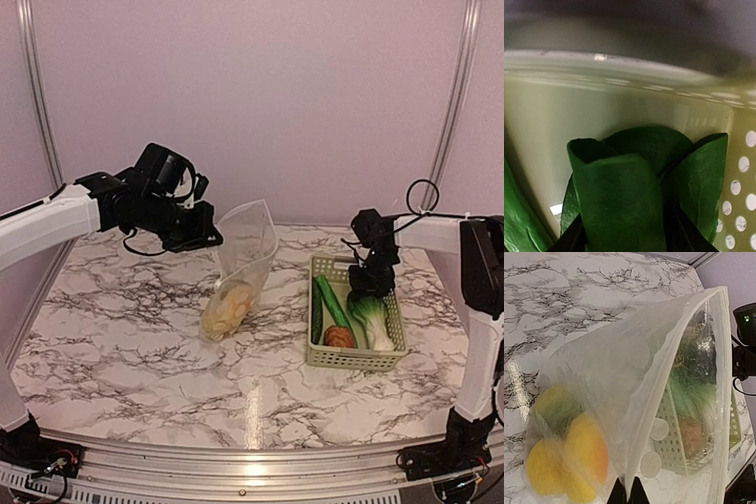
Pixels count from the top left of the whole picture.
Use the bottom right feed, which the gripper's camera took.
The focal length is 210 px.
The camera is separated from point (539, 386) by 30 cm.
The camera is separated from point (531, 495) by 25 cm.
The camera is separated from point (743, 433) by 58 cm.
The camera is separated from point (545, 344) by 32 cm.
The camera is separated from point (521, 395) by 28 cm.
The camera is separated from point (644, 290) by 47 cm.
